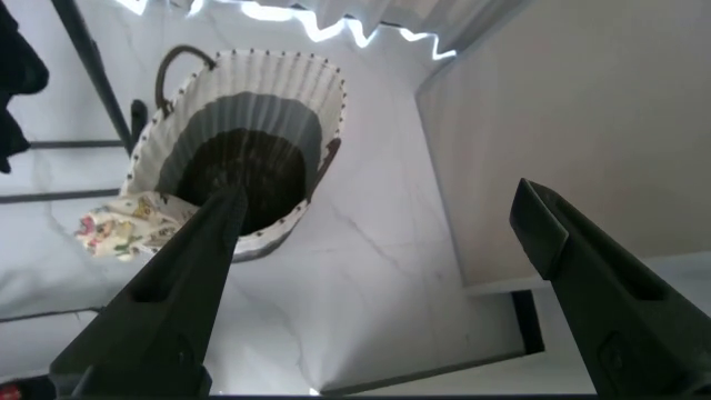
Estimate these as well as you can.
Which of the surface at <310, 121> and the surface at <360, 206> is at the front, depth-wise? the surface at <310, 121>
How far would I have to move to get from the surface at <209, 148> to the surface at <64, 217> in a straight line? 39.0 cm
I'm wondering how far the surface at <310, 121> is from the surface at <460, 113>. 58.2 cm
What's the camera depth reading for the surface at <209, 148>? 95.9 cm
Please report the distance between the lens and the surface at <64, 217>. 89.6 cm
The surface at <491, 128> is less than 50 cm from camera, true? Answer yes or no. no
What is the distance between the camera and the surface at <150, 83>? 105.7 cm
